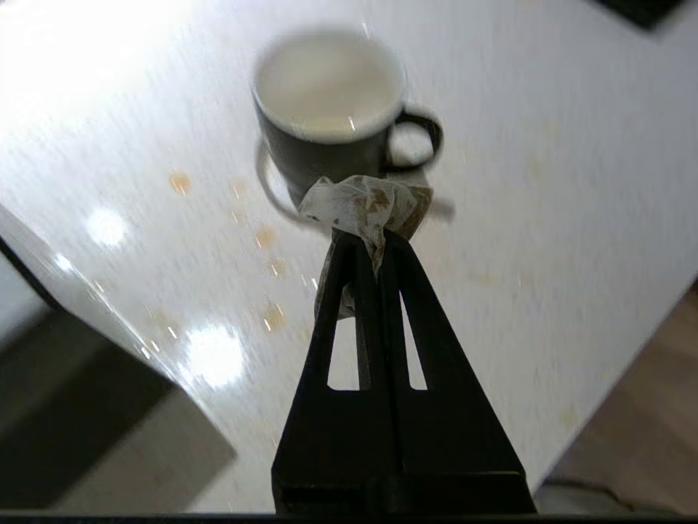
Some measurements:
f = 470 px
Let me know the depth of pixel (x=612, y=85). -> 41.5cm.
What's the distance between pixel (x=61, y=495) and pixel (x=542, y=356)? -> 30.4cm.
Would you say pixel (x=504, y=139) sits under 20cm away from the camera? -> No.
